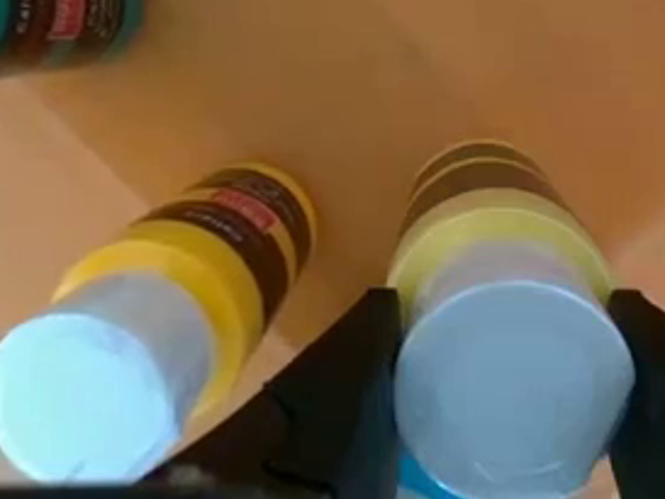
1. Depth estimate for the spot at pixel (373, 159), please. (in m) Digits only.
0.201
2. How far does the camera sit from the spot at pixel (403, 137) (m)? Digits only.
0.198
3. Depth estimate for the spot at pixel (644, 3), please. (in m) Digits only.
0.180
